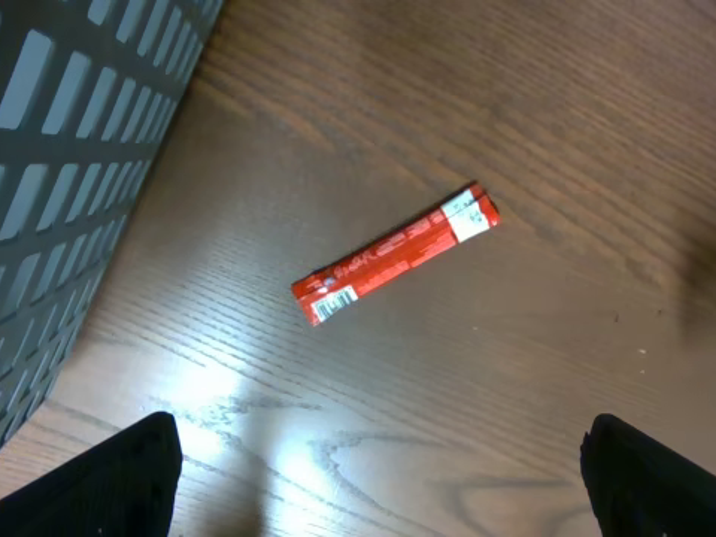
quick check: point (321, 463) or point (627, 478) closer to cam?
point (627, 478)
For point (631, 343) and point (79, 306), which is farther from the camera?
point (631, 343)
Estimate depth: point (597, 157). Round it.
36 centimetres
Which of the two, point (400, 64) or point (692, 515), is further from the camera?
point (400, 64)
